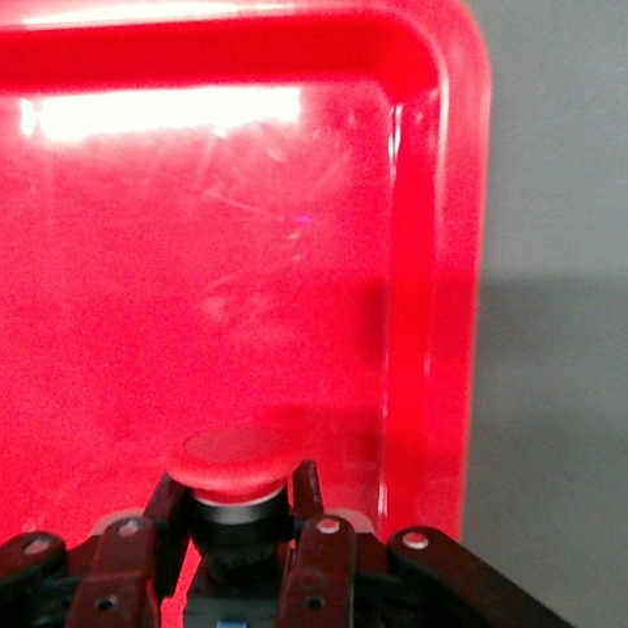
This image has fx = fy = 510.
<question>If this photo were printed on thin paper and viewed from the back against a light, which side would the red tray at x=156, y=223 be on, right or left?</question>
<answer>right</answer>
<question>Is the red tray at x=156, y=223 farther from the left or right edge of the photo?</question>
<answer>right</answer>
